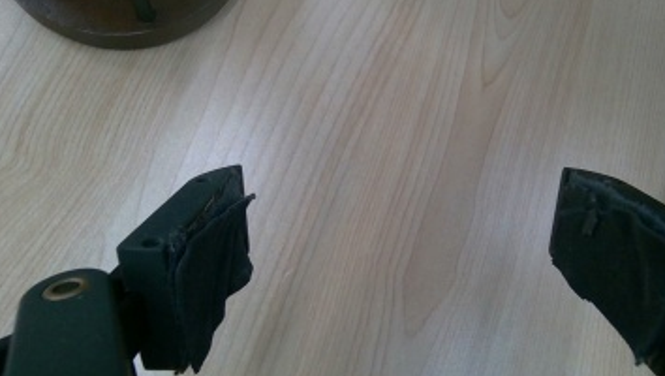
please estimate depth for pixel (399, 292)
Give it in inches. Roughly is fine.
7 in or so.
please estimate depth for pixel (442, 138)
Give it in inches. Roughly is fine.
8 in or so.
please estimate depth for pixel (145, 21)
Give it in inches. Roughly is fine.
7 in or so.
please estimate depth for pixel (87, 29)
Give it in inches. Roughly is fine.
7 in or so.
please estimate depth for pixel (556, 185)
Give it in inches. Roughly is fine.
8 in or so.
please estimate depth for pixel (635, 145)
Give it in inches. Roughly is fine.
8 in or so.
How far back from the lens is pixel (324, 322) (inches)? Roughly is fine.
7 in or so.
